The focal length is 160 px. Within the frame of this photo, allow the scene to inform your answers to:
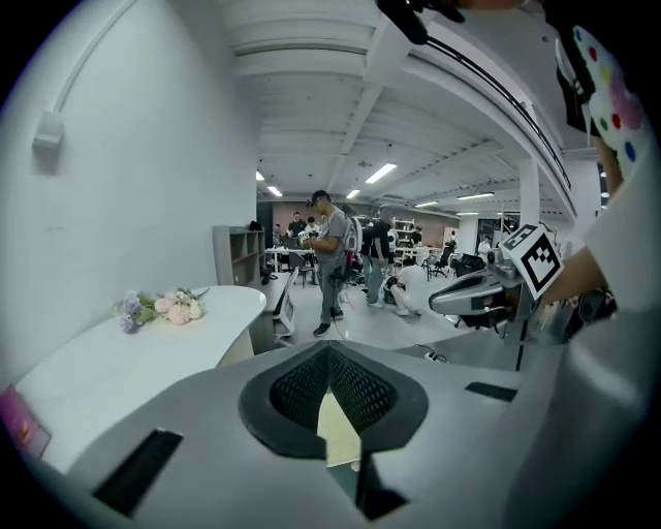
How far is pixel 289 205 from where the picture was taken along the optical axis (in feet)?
18.084

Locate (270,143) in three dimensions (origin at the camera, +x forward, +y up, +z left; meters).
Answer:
(2.590, 2.482, 1.221)

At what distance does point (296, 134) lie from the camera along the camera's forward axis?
2.423 meters

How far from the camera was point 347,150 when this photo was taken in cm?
290.6

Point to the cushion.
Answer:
(338, 428)

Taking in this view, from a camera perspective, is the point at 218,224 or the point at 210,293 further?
the point at 218,224

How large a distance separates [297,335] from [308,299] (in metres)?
1.272

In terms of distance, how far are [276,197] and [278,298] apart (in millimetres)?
5272

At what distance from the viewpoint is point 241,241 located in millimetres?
1321

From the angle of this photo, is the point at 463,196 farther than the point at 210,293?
Yes

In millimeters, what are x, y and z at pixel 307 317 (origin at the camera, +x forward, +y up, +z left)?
(2537, -908, 383)

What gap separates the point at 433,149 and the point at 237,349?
14.404 ft

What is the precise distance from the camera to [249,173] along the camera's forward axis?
1.608 m

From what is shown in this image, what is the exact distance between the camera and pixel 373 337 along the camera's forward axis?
7.303 feet

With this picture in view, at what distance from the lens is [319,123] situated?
6.983ft

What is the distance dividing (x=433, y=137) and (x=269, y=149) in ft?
11.205

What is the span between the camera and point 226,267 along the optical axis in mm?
1043

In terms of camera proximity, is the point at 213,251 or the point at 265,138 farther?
the point at 265,138
